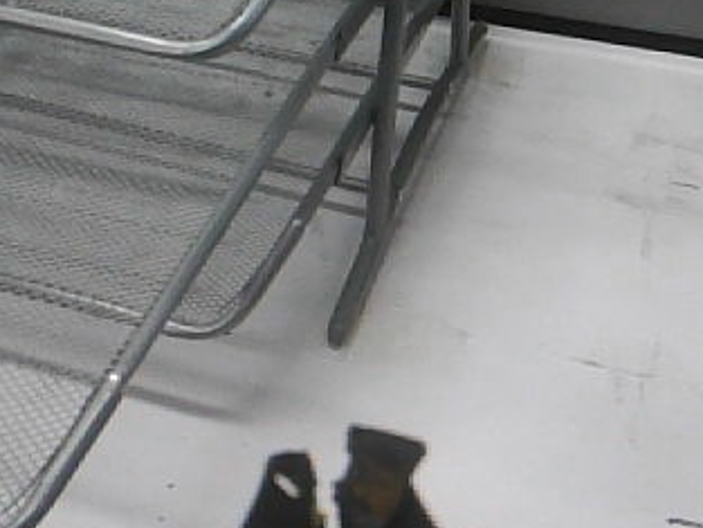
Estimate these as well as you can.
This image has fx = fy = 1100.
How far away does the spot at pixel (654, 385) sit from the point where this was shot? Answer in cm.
About 44.4 cm from the camera.
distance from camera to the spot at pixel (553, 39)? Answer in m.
0.643 m.
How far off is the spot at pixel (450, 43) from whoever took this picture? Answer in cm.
The camera is 57.9 cm from the spot at pixel (450, 43).
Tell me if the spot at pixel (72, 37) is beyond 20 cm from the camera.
yes
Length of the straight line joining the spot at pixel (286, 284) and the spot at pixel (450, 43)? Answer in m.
Close to 0.176 m.
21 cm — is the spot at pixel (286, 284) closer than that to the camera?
no
